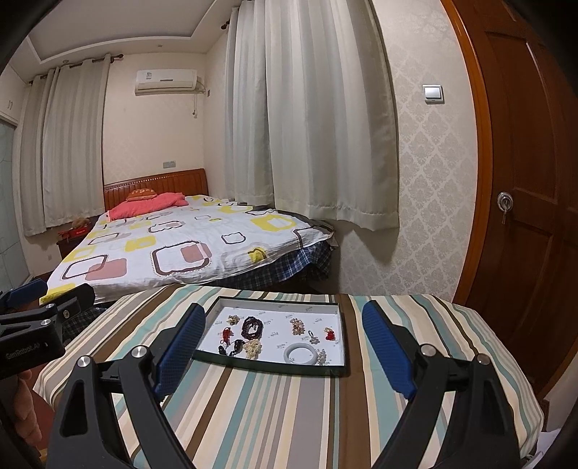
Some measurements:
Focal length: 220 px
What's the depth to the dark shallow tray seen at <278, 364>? 36.7 cm
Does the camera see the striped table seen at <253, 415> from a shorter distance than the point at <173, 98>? yes
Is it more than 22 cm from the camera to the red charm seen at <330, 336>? yes
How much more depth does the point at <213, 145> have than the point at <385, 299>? 177.9 cm
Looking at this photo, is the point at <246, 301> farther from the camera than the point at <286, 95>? no
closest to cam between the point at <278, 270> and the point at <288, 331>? the point at <288, 331>
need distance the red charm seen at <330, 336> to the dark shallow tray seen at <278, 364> 15.2 cm
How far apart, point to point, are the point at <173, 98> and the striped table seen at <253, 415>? 324.0 cm
